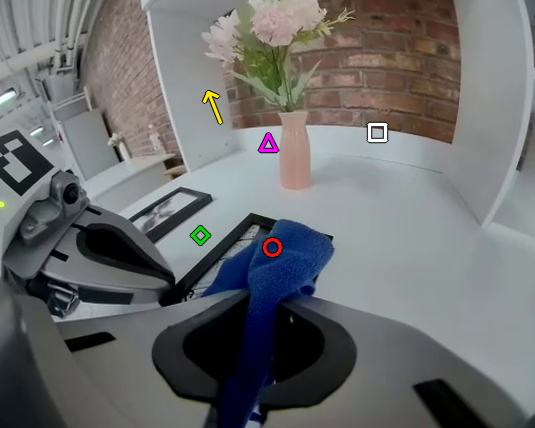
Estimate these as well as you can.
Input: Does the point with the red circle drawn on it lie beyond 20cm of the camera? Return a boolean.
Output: False
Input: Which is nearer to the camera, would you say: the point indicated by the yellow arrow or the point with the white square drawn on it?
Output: The point with the white square drawn on it
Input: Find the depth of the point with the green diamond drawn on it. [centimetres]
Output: 21.2cm
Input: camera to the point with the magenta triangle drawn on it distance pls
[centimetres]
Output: 51.7cm
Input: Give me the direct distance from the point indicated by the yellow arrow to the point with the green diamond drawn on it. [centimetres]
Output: 47.6cm
